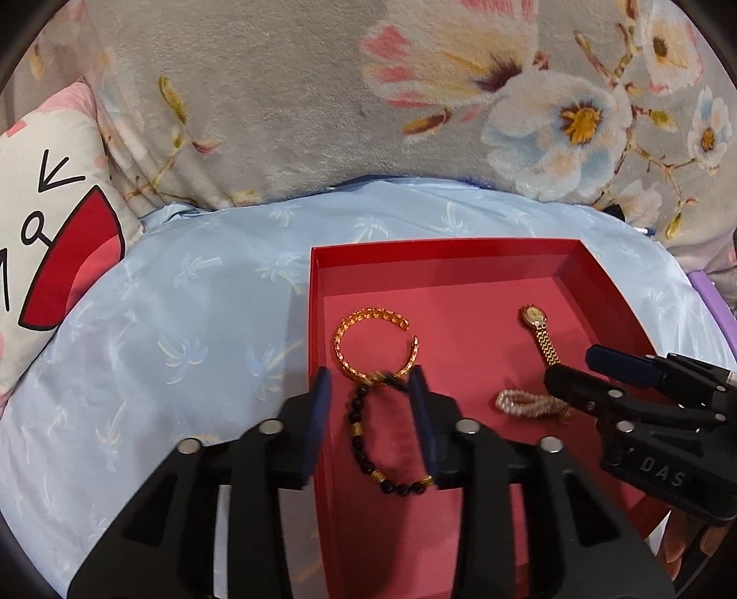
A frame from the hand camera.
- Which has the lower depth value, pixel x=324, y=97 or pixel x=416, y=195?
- Pixel x=324, y=97.
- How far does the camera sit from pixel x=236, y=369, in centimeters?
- Roughly 17.7 cm.
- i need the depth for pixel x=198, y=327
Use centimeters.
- Roughly 19.6 cm.
